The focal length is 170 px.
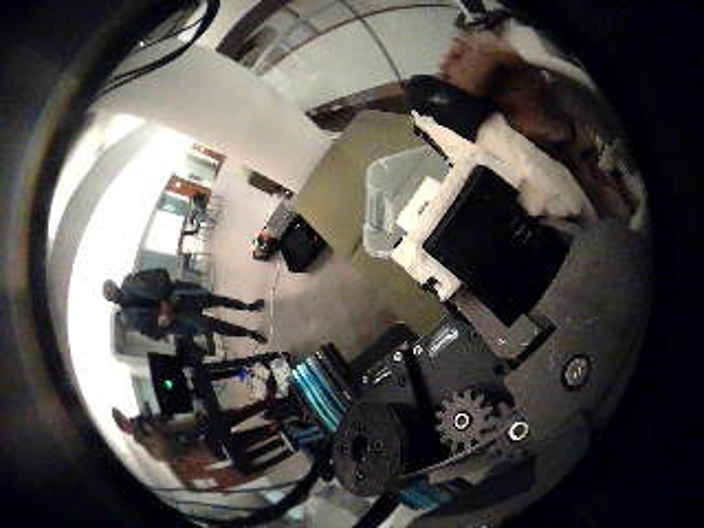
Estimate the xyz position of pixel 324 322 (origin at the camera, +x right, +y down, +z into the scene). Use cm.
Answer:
(-19.9, 50.1, 127.1)

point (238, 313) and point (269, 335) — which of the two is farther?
point (238, 313)

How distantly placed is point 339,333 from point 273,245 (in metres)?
1.18

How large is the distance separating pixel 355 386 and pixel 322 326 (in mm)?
1035

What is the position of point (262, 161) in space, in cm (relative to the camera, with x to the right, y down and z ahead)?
(-58.4, -66.5, 93.4)

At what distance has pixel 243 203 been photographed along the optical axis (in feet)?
9.71

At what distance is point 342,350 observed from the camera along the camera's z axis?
113.8cm

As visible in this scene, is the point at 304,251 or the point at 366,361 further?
the point at 304,251

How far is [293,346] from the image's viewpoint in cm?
141.4

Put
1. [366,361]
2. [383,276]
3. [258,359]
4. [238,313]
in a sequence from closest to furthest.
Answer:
[383,276]
[366,361]
[258,359]
[238,313]

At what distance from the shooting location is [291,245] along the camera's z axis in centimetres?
152.0

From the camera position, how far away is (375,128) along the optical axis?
0.73 meters

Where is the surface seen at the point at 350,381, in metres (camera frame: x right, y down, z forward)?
(0.003, 0.267, 0.311)

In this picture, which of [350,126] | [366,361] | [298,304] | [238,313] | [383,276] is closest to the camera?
[383,276]

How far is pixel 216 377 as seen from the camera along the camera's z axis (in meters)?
1.01

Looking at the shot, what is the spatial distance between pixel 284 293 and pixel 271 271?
1.226 ft

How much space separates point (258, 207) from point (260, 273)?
1.20 m

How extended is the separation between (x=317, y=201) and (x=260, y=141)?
1.828 ft

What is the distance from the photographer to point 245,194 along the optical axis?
3.02 meters

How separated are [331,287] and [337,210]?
2.315ft

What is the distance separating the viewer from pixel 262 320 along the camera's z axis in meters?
1.75

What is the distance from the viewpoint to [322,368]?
13.25 inches

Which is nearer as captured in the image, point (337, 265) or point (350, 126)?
point (350, 126)
